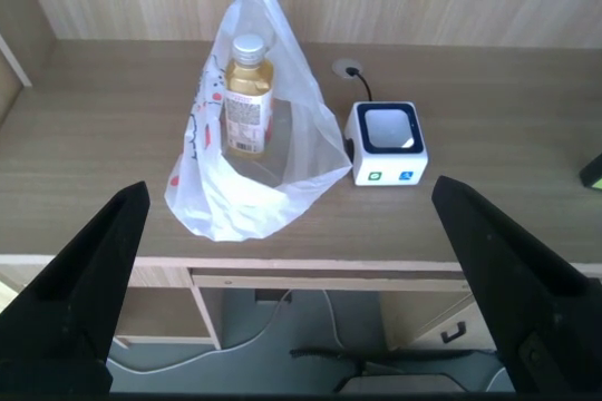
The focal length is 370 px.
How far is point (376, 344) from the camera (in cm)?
111.3
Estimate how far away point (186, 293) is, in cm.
108.6
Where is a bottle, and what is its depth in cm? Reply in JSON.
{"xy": [249, 71], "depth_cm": 45.3}
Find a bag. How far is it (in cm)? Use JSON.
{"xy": [231, 207], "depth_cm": 42.9}
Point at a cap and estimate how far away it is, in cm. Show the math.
Position in the image: (249, 43)
Opposite edges: (232, 50), (264, 50)
Span in the image = 264 − 232 = 32 px
Actual span ≈ 3.8 cm
Distance from the camera = focal length × actual span / span in the image = 370 × 3.8 / 32 = 43.9 cm
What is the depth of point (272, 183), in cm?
53.9
